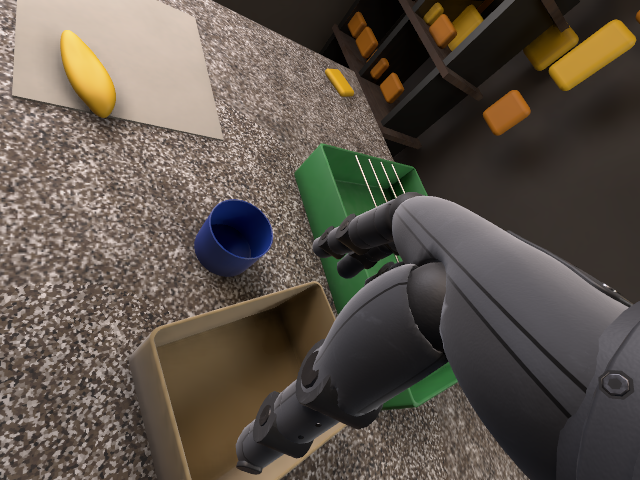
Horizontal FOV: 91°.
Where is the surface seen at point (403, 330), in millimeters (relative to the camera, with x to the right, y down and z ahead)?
(22, 24, 82)

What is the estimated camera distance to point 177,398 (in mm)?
478

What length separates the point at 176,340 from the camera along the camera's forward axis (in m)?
0.51

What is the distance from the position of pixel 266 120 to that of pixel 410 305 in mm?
921

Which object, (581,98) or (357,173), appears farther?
(581,98)

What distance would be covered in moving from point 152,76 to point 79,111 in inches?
7.92

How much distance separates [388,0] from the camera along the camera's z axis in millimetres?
1883

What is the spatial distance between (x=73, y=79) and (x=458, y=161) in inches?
71.04

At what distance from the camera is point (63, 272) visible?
468mm

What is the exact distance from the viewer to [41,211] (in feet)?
1.59

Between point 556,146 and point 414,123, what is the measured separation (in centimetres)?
68.5

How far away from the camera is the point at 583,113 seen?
1.42 metres

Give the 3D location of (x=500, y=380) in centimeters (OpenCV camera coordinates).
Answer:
(3.3, 2.6, 5.8)

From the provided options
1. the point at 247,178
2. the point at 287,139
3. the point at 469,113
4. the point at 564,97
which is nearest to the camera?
the point at 247,178

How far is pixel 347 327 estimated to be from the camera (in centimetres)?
9.3

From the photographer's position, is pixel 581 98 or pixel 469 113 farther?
pixel 469 113

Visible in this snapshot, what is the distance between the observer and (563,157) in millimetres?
1471

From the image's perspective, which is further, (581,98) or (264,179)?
(581,98)

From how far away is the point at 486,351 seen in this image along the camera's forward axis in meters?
0.06

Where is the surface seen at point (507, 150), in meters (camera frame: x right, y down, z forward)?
(0.982, -0.469, 1.652)

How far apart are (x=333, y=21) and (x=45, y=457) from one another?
235.7 cm

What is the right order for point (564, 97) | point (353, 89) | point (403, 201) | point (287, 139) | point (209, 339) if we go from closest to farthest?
point (403, 201) → point (209, 339) → point (287, 139) → point (353, 89) → point (564, 97)

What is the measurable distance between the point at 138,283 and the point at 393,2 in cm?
217.6
